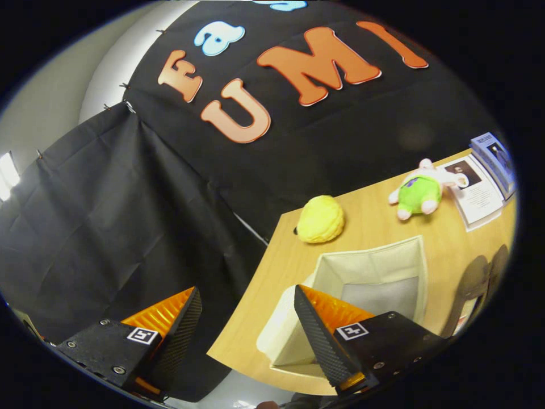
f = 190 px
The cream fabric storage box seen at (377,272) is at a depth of 291 millimeters.
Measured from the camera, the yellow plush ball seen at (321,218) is 543 millimeters away.
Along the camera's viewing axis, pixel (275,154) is 805 millimeters out.
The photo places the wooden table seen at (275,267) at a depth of 653 millimeters.
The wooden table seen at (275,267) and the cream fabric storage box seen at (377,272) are 427 millimeters apart.
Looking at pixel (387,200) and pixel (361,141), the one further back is pixel (361,141).
